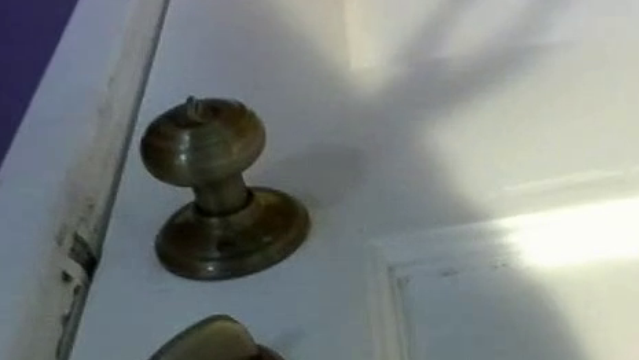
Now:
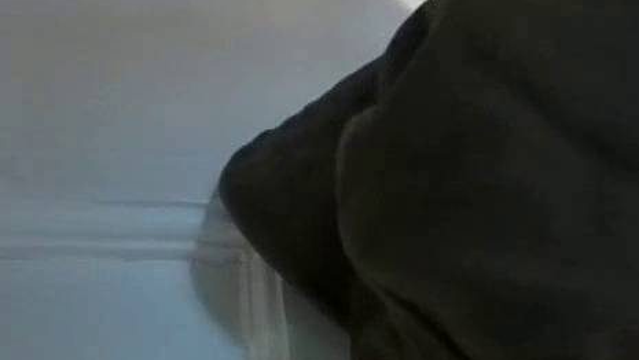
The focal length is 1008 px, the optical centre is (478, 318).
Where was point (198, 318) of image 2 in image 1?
out of view
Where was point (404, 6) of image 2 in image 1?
out of view
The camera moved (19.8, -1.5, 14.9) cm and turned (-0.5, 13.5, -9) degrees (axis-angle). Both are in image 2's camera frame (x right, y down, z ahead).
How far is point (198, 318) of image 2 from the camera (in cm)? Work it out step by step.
In image 1: out of view, so can't triangulate
Depth by eye ≈ 32.7 cm
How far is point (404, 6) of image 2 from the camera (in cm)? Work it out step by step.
In image 1: out of view, so can't triangulate
Depth by eye ≈ 51.8 cm
